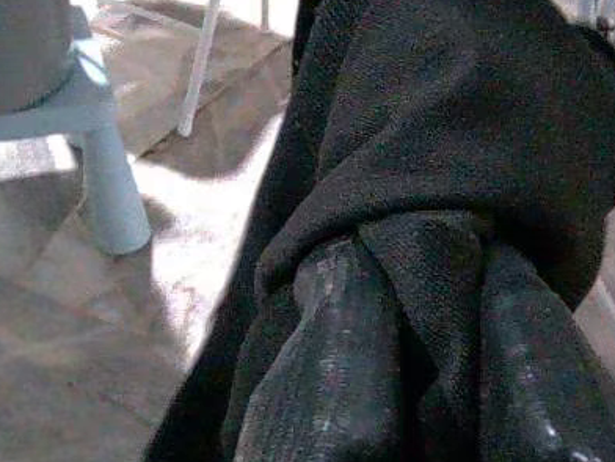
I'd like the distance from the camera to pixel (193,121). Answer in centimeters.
approximately 125.3 centimeters
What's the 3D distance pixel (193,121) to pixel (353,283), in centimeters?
approximately 121.7 centimeters
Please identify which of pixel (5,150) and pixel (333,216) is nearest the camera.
pixel (333,216)
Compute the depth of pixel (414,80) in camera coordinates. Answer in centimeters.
approximately 10.2 centimeters
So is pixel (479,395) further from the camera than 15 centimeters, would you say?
nope
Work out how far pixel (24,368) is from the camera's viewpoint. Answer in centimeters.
approximately 90.8 centimeters
